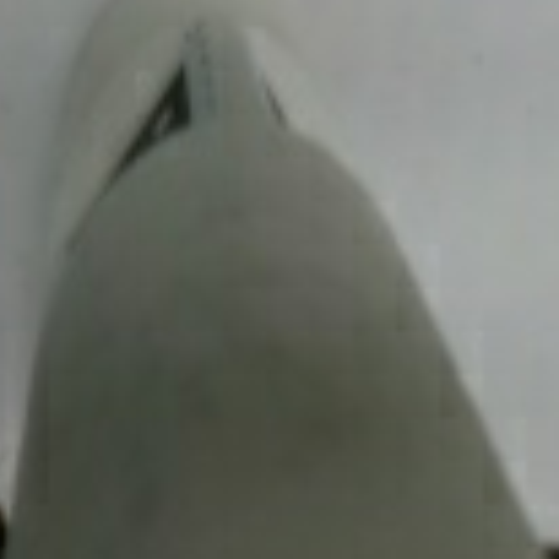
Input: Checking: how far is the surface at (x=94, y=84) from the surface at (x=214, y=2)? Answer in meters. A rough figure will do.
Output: 0.02 m
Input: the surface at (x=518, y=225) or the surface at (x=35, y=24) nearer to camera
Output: the surface at (x=35, y=24)
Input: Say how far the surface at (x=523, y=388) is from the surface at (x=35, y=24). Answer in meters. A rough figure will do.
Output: 0.09 m
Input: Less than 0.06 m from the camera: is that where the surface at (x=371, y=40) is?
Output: no
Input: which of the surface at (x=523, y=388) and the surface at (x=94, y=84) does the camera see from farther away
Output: the surface at (x=523, y=388)
